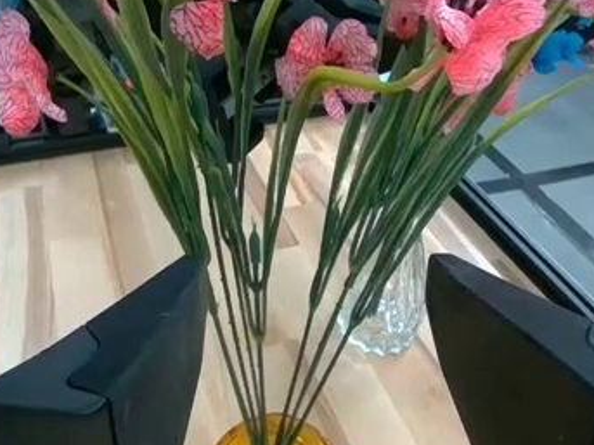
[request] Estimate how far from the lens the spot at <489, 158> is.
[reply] 217.2 cm
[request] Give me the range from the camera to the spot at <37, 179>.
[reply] 57.0 cm
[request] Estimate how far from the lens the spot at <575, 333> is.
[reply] 7.5 cm
